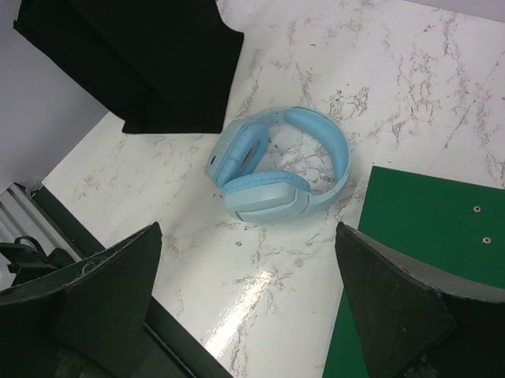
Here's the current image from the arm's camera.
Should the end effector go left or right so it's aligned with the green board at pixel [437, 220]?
right
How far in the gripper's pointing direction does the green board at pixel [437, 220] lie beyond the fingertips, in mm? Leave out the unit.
116
